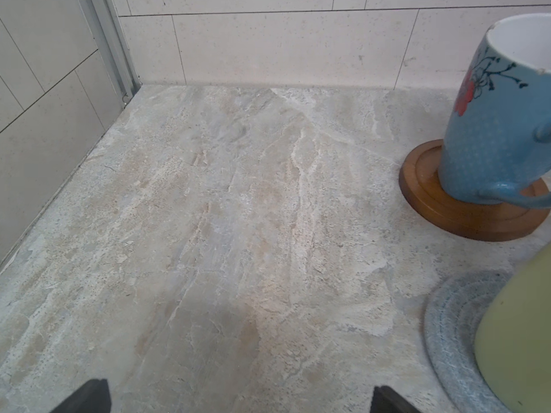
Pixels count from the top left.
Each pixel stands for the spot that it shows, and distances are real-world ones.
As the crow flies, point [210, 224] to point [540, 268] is 21.1 centimeters.
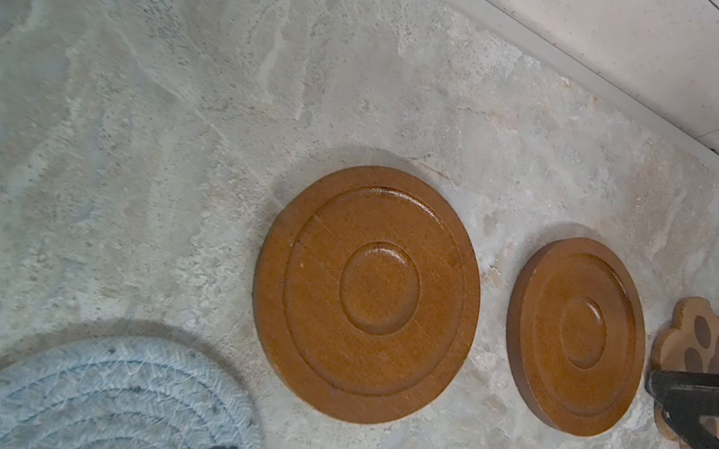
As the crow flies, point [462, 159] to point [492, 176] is 2.3 centimeters.
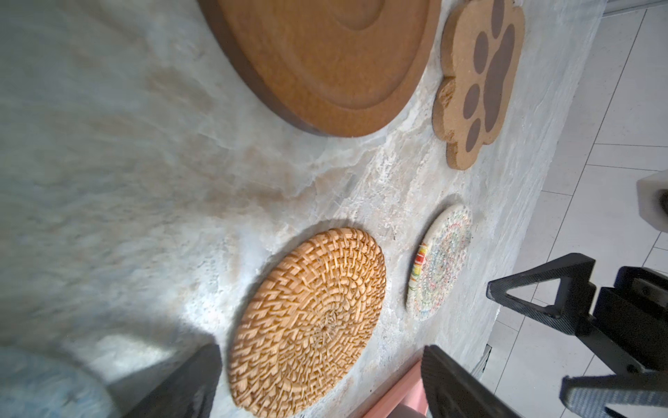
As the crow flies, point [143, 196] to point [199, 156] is 1.9 centimeters.
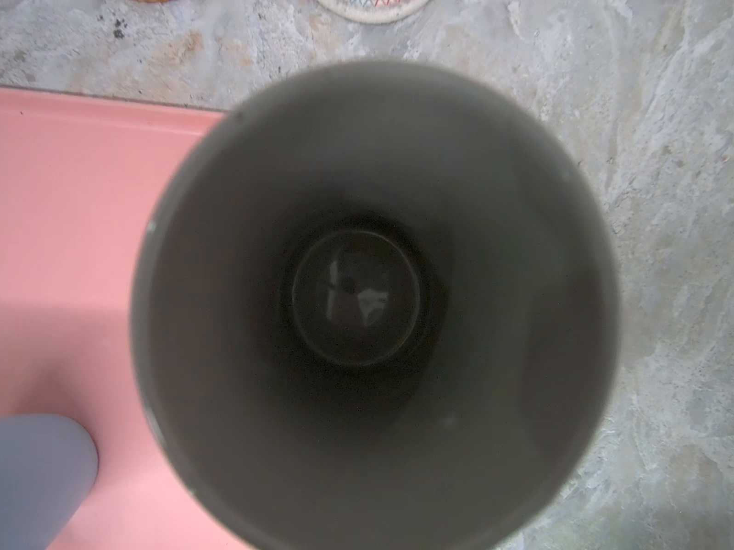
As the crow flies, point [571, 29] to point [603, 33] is 2.3 centimeters.
